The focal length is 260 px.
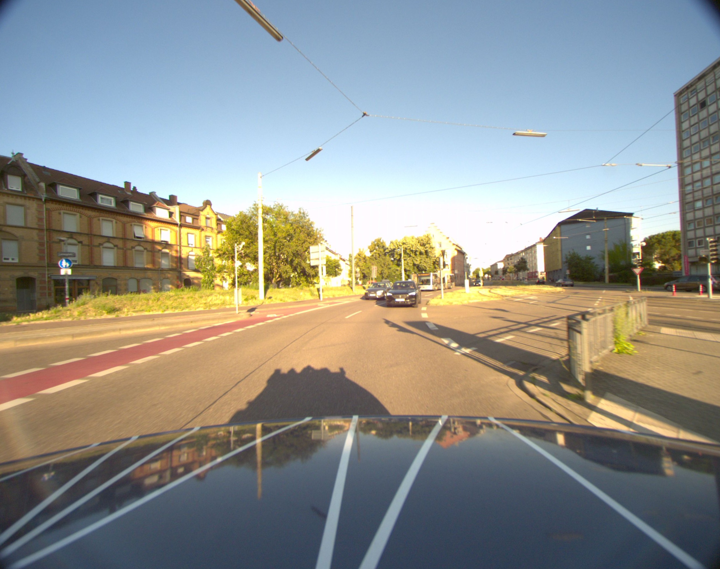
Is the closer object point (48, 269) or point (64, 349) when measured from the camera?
point (64, 349)

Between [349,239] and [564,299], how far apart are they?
21515mm

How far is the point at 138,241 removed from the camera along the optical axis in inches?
1297

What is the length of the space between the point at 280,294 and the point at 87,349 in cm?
1558

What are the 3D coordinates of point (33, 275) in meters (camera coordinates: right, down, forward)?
(-31.64, -0.87, 25.01)

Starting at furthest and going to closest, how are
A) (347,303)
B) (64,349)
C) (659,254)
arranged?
(659,254) > (347,303) > (64,349)

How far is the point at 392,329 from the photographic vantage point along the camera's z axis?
9264 mm

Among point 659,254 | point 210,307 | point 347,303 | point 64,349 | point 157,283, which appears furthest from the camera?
point 659,254

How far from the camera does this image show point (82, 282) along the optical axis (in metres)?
30.9

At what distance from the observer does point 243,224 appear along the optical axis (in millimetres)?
29727

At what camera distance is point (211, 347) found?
705 centimetres

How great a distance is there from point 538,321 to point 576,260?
73.2 meters

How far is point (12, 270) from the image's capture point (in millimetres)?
23958

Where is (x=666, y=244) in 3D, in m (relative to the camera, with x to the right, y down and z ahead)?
(65.41, -8.52, 57.26)

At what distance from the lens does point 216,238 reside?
1701 inches

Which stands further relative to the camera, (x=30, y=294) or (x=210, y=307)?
(x=30, y=294)

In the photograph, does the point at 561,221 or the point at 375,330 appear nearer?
the point at 375,330

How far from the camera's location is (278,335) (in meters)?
8.48

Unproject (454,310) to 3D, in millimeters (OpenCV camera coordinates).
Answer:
(5164, 1413, 14496)

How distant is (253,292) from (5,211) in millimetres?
25542

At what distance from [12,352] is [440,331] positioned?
465 inches

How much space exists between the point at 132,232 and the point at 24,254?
9.31 meters

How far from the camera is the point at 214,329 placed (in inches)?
384
